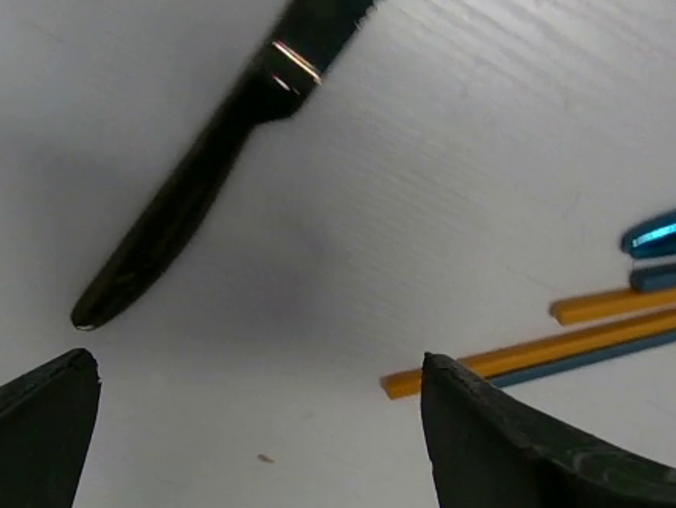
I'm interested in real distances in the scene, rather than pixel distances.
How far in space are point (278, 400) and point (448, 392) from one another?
0.12 m

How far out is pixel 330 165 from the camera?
0.619ft

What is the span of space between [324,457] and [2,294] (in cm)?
13.7

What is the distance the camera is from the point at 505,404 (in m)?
0.11

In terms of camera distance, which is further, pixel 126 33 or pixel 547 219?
pixel 547 219

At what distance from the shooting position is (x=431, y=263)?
206mm

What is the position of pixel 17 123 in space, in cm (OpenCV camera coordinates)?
(-9.5, -3.9, 17.6)

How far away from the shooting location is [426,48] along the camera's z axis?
0.577ft

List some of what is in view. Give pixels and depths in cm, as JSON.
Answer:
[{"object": "chopsticks", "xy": [602, 334], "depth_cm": 21.9}, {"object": "dark knife", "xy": [204, 182], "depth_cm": 18.4}]

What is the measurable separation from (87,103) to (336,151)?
0.07 metres

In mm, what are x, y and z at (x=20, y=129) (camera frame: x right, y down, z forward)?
(-95, -37, 177)

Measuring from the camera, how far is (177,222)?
0.620ft

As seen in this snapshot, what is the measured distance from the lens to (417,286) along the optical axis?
8.26 inches

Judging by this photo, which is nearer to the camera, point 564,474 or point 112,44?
point 564,474

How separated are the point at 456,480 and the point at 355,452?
132 mm

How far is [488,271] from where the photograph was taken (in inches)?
8.23

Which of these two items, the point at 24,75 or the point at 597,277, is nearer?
the point at 24,75

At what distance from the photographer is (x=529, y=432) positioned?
9.5 cm
